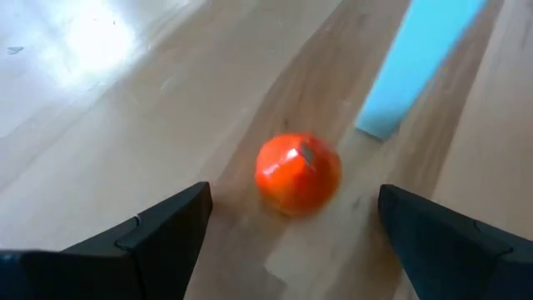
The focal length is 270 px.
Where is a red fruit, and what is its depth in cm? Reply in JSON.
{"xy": [297, 173], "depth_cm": 8.9}
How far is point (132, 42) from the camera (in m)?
0.146
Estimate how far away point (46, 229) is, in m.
0.102
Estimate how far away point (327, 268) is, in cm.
9.5
